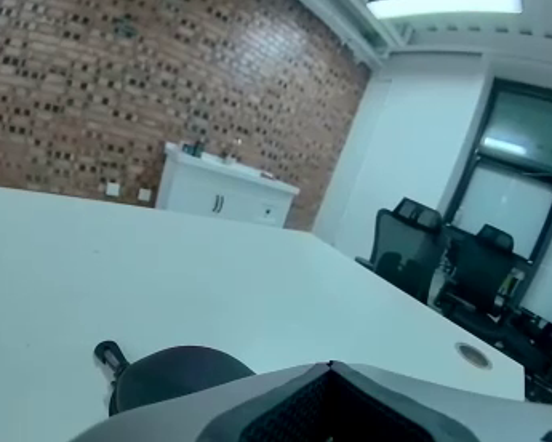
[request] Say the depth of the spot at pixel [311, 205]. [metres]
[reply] about 2.900 m
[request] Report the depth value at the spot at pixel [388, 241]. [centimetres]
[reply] about 144.1 cm
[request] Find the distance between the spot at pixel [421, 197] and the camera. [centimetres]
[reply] about 199.3 cm
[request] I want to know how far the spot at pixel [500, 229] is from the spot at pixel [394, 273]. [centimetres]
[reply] about 116.7 cm
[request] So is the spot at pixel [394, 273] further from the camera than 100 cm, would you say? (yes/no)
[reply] yes
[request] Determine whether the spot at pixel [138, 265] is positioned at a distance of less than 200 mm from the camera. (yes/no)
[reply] no
